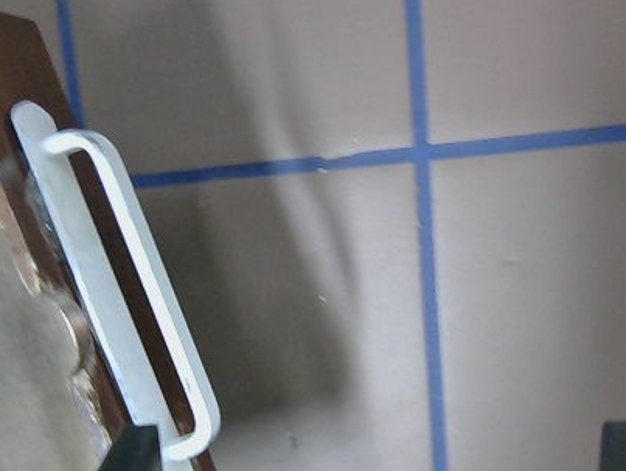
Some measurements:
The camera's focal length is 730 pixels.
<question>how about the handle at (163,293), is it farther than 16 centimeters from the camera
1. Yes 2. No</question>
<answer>1</answer>
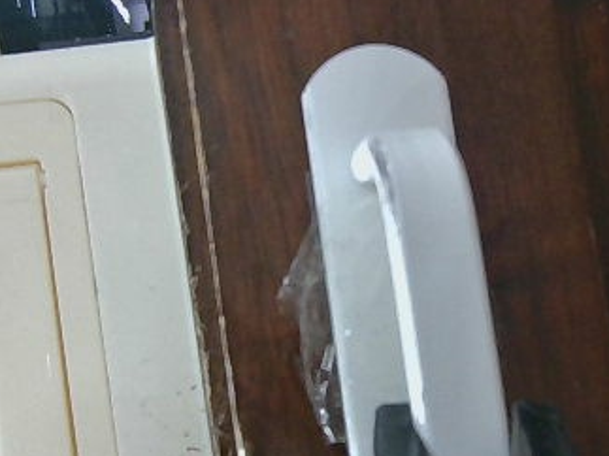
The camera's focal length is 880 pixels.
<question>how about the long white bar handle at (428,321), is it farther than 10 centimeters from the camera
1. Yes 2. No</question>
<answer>1</answer>
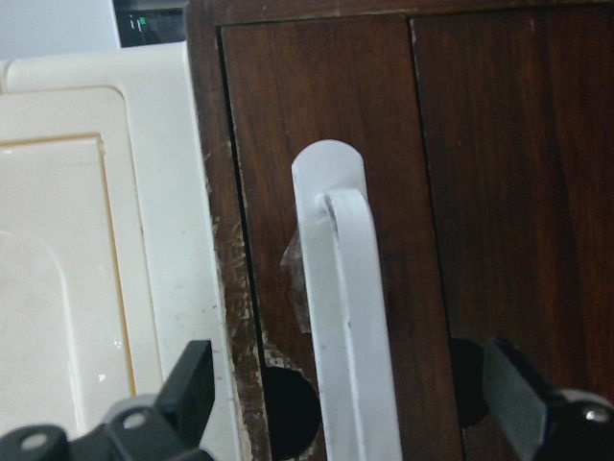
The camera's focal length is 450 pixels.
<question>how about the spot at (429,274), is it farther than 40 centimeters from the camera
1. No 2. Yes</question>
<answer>1</answer>
